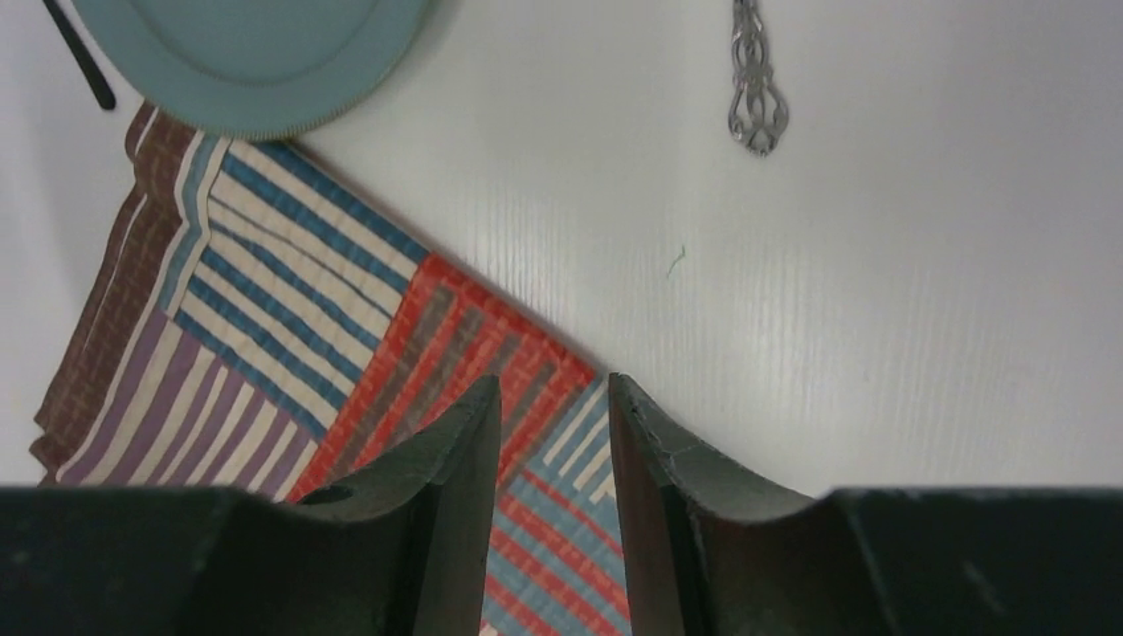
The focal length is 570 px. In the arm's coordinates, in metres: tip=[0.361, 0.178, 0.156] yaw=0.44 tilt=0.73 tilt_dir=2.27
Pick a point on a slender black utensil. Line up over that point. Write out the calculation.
Slender black utensil: at (103, 93)
Where the gripper would land: (619, 300)
Error right in the image ≈ -0.300 m
Error up in the image ≈ 0.110 m
Image right, in the arm's axes = (cos(yaw), sin(yaw)) = (cos(0.44), sin(0.44)) = (0.905, 0.426)
Image up, in the arm's axes = (-sin(yaw), cos(yaw)) = (-0.426, 0.905)
Move = error right × image right + error up × image up = -0.300 × (0.905, 0.426) + 0.110 × (-0.426, 0.905) = (-0.318, -0.028) m
Goal = tip + move = (0.361, 0.178) + (-0.318, -0.028) = (0.043, 0.150) m
Distance to move = √((-0.318)² + (-0.028)²) = 0.319 m
Lined up before the move (within 0.02 m)? 0.319 ≥ 0.02, so no
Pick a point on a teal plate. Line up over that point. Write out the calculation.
Teal plate: at (254, 66)
Where the gripper would land: (619, 300)
Error right in the image ≈ -0.190 m
Error up in the image ≈ 0.117 m
Image right, in the arm's axes = (cos(yaw), sin(yaw)) = (cos(0.44), sin(0.44)) = (0.905, 0.426)
Image up, in the arm's axes = (-sin(yaw), cos(yaw)) = (-0.426, 0.905)
Move = error right × image right + error up × image up = -0.190 × (0.905, 0.426) + 0.117 × (-0.426, 0.905) = (-0.222, 0.025) m
Goal = tip + move = (0.361, 0.178) + (-0.222, 0.025) = (0.139, 0.203) m
Distance to move = √((-0.222)² + 0.025²) = 0.223 m
Lined up before the move (within 0.02 m)? 0.223 ≥ 0.02, so no
